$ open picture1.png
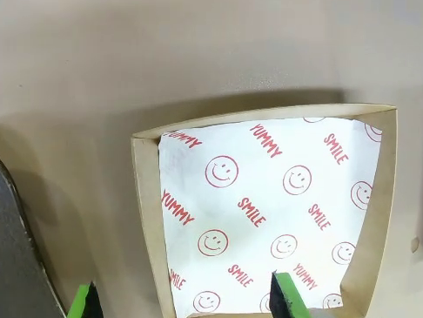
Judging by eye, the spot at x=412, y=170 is one hundred ninety-six millimetres from the camera.
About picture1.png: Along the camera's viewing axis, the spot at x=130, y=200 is one hundred sixty-nine millimetres out.
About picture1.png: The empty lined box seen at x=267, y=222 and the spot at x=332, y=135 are sixty-three millimetres apart.
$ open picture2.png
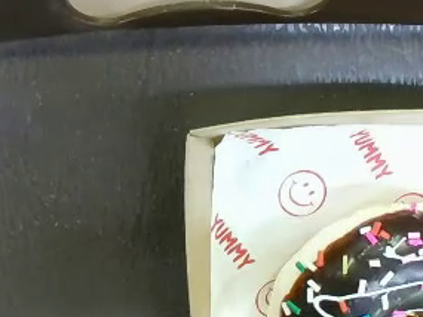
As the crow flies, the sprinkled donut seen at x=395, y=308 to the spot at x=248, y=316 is fifty-four millimetres.
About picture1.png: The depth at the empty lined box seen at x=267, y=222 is one hundred eighty-three millimetres.
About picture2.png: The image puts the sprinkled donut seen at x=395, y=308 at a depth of one hundred sixty-eight millimetres.
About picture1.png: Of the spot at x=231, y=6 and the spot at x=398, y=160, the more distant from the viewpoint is the spot at x=398, y=160.
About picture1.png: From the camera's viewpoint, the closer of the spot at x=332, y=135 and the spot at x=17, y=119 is the spot at x=17, y=119.
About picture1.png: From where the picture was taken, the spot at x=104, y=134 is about one hundred fifty-eight millimetres away.
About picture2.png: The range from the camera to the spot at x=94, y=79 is one hundred eighty-seven millimetres.
